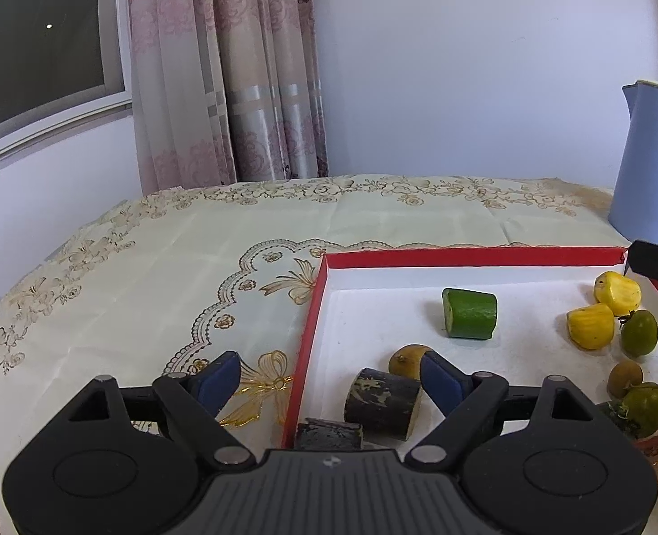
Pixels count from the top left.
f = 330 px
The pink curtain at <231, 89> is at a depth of 76.3 centimetres.
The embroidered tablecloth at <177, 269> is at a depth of 34.8 centimetres.
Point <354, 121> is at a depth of 117.0 centimetres.
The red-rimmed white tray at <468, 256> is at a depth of 26.5 centimetres.
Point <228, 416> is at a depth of 18.7 centimetres.
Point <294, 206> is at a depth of 45.8 centimetres.
